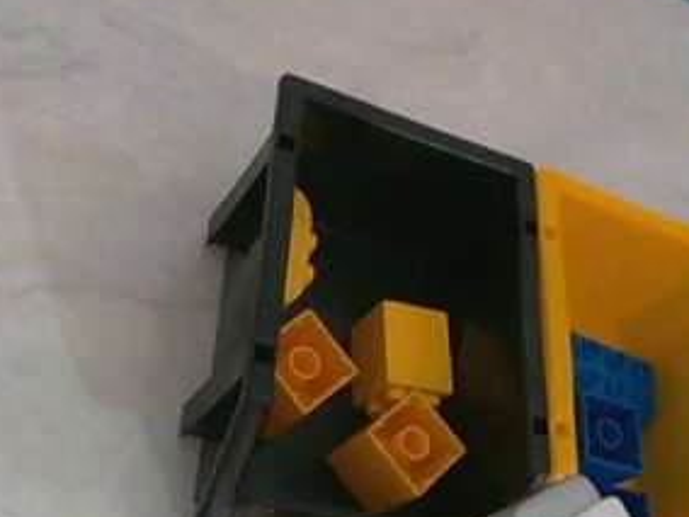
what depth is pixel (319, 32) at 20.3 inches
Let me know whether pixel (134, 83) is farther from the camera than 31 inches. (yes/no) no
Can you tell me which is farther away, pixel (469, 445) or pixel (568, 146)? pixel (568, 146)
